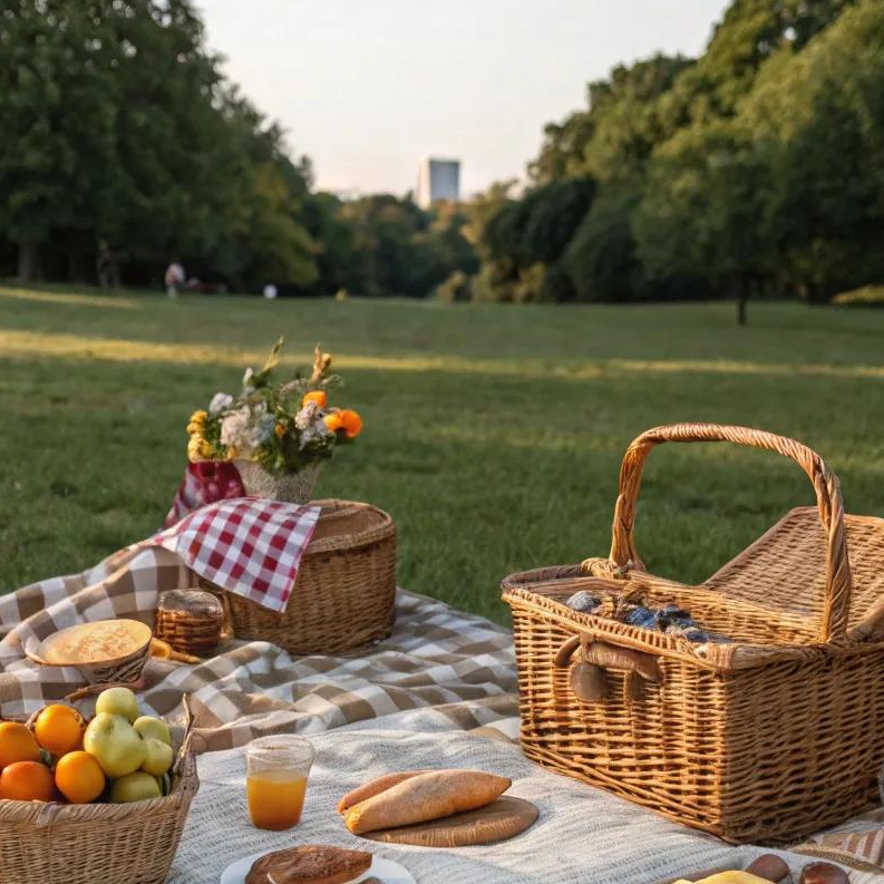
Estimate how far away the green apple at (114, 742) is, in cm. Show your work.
Edge pixels: (114, 714), (114, 779)
Physical size ~ 13.7 cm
Size in pixels = 779 - 714 = 65 px
Focal length ~ 1370 px
Depth = focal length * physical size / size in pixels = 1370 * 13.7 / 65 = 288.8 cm
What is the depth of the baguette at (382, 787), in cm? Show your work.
Edge pixels: (338, 813), (424, 770)
Physical size ~ 23.6 cm
Size in pixels = sqrt((424 - 338)**2 + (813 - 770)**2) = 96 px
Depth = focal length * physical size / size in pixels = 1370 * 23.6 / 96 = 336.8 cm
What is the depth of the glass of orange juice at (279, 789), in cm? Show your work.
Edge pixels: (280, 735), (280, 831)
Physical size ~ 22.7 cm
Size in pixels = 831 - 735 = 96 px
Depth = focal length * physical size / size in pixels = 1370 * 22.7 / 96 = 323.9 cm
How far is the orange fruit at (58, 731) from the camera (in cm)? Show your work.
Edge pixels: (58, 703), (58, 759)
Physical size ~ 12.4 cm
Size in pixels = 759 - 703 = 56 px
Depth = focal length * physical size / size in pixels = 1370 * 12.4 / 56 = 303.4 cm
